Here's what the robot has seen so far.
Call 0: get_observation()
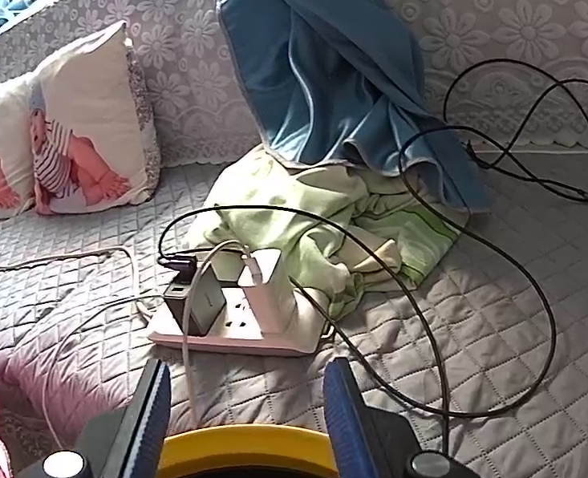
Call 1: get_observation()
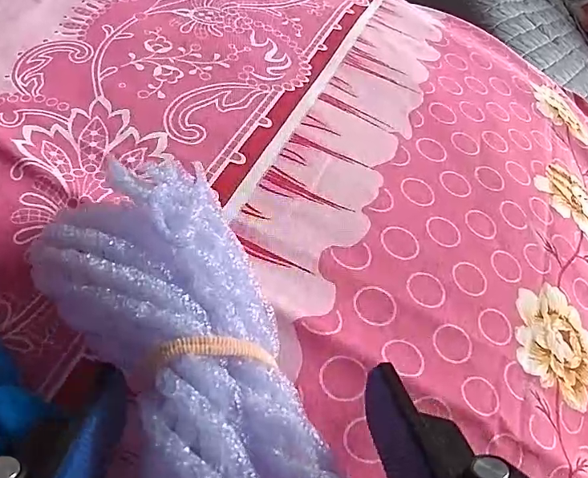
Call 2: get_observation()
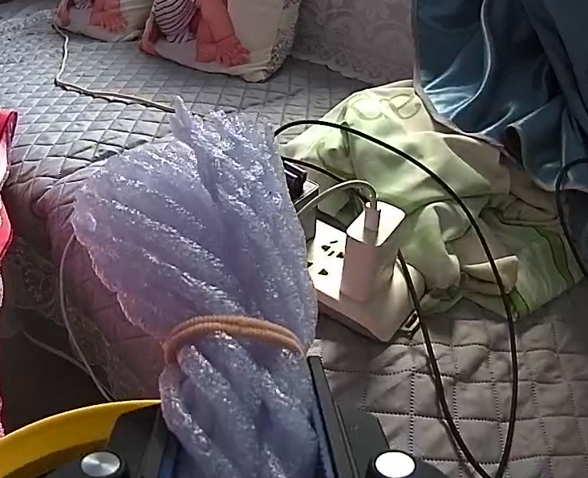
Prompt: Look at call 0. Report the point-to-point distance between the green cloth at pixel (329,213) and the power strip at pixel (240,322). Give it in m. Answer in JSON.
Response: {"answer_m": 0.156}

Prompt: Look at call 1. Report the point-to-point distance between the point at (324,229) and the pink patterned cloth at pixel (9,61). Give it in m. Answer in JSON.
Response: {"answer_m": 0.166}

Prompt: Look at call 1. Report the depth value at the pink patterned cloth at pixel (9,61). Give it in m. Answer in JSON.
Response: {"answer_m": 0.194}

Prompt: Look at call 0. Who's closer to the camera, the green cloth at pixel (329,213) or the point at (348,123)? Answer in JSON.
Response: {"answer": "green cloth at pixel (329,213)"}

